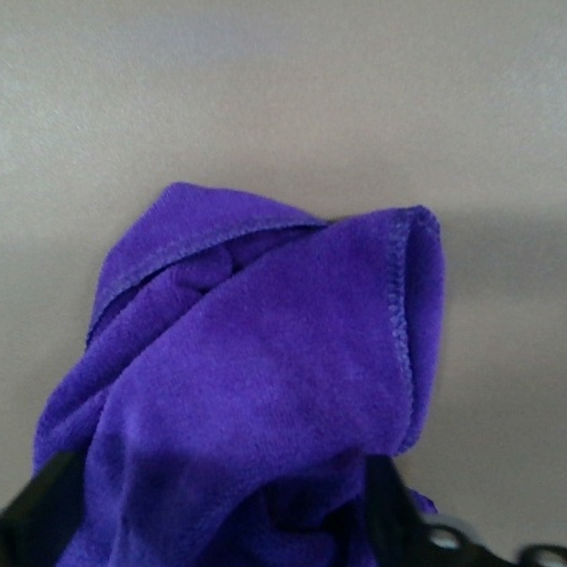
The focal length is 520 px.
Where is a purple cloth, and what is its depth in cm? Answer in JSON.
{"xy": [260, 356], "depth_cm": 15.6}
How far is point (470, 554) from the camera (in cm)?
10.1
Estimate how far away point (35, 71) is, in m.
0.174
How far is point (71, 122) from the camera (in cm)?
17.7
